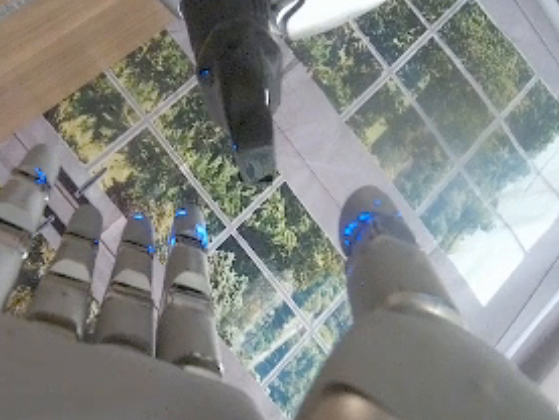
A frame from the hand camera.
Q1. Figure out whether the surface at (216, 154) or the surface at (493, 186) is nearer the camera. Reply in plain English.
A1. In the comparison between the surface at (493, 186) and the surface at (216, 154), the closer to the camera is the surface at (216, 154).

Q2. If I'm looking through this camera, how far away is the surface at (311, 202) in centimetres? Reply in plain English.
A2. Measured from the camera, the surface at (311, 202) is 74.1cm away.

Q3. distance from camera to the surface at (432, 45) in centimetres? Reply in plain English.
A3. The image puts the surface at (432, 45) at a depth of 88.4cm.

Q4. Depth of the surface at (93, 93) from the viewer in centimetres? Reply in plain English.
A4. The camera is separated from the surface at (93, 93) by 62.1cm.

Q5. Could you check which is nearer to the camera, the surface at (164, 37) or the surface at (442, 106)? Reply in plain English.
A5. Depth-wise, of the surface at (164, 37) and the surface at (442, 106), the nearer is the surface at (164, 37).

